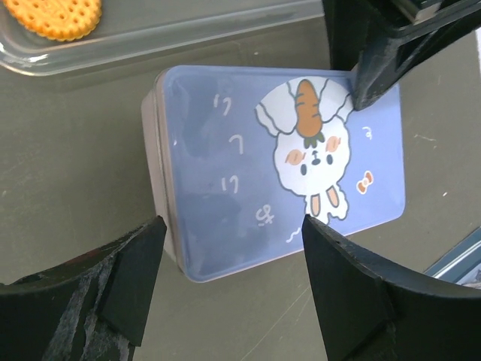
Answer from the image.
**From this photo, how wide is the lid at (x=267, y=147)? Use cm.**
11.4 cm

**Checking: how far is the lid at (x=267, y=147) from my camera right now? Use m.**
0.179 m

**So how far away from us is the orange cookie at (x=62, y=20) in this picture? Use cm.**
16.0 cm

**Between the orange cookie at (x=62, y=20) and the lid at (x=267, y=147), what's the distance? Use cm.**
13.4 cm

